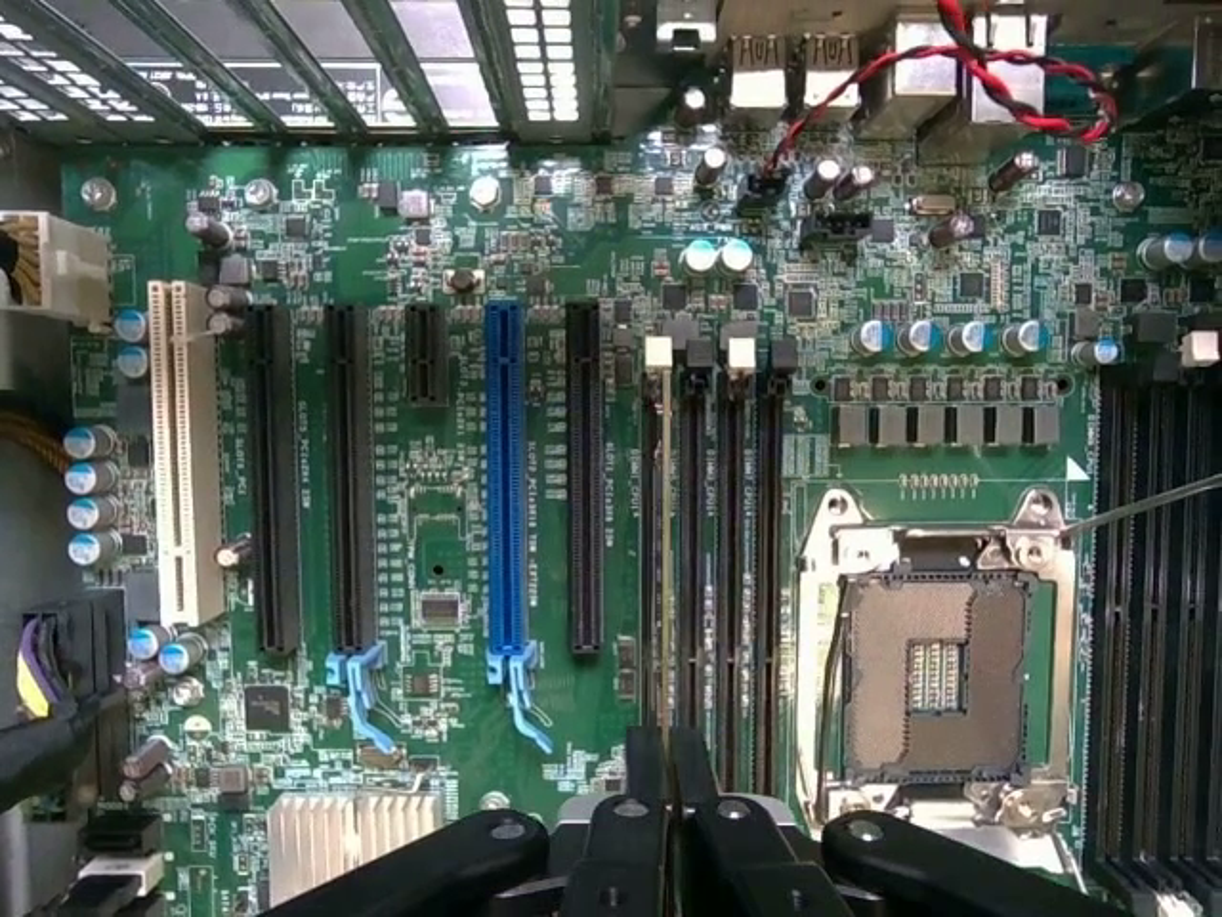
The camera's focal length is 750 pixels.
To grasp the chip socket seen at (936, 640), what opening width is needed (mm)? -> 49 mm
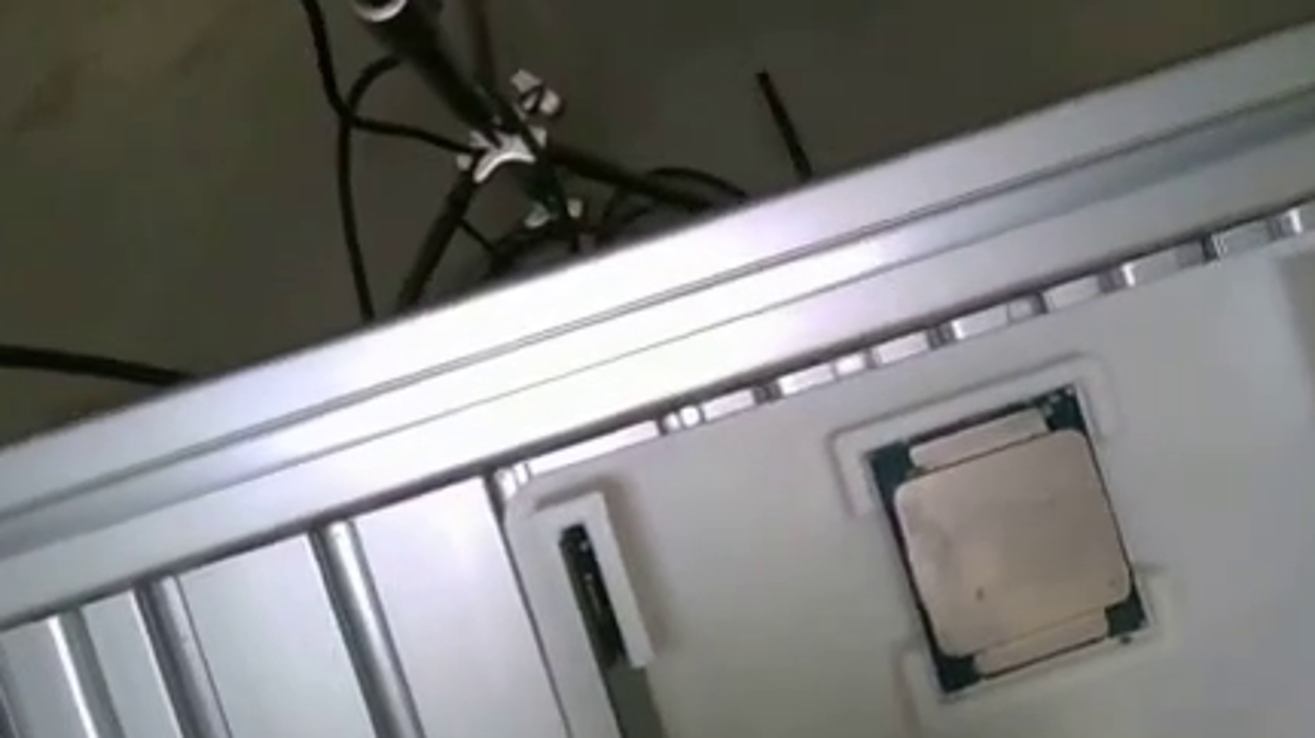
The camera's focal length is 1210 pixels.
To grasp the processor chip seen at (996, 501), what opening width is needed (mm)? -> 43 mm
